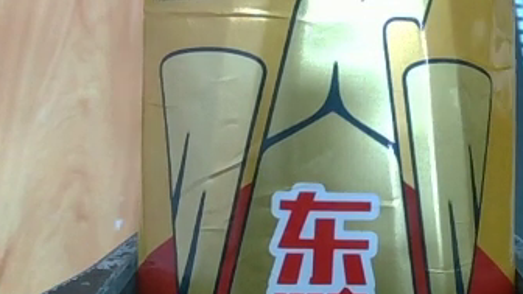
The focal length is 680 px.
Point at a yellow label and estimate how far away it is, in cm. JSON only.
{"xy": [327, 84], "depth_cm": 9.2}
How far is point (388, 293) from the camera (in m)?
0.09
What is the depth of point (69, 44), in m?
0.44
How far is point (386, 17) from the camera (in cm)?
9.4
